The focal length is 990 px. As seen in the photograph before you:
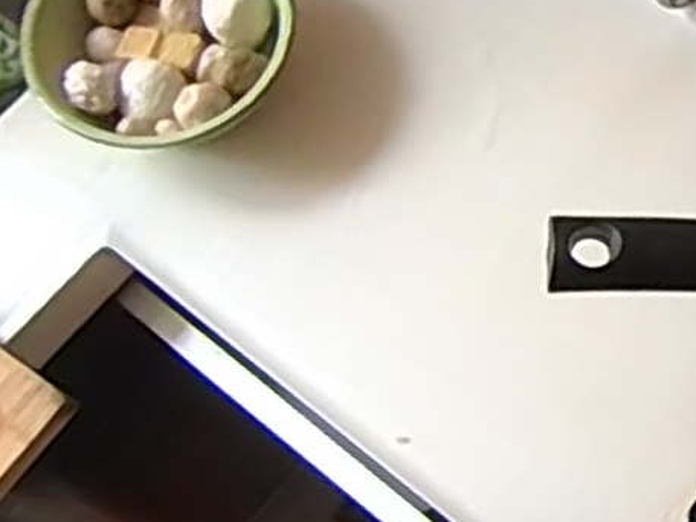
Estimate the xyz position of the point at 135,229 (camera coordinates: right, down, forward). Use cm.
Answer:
(-13.5, -1.8, 74.0)

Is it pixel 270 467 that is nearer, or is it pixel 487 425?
pixel 487 425

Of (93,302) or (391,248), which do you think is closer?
(391,248)

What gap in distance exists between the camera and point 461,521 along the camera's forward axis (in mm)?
696

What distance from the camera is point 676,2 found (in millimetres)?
699

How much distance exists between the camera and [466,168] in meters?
0.71

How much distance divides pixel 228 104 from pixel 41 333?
210mm

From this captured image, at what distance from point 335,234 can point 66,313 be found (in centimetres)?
20.1

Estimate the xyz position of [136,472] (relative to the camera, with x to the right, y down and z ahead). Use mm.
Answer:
(-239, 255, 1272)

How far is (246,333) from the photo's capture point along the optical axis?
726mm

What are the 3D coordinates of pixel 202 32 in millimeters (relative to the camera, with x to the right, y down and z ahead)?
(-91, -155, 759)

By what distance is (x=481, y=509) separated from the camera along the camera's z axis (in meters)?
0.69

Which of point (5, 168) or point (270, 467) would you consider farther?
point (270, 467)

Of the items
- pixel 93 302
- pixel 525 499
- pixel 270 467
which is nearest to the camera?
pixel 525 499

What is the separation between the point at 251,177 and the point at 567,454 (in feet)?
0.95

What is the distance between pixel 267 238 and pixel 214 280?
45mm

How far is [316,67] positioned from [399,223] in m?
0.12

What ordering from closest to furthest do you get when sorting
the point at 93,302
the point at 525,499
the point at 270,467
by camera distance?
the point at 525,499 → the point at 93,302 → the point at 270,467

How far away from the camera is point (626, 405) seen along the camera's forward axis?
2.203ft

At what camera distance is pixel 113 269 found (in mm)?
780

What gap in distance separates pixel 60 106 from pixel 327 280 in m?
0.21

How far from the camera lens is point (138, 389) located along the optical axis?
120.6cm

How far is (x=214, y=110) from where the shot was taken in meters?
0.72
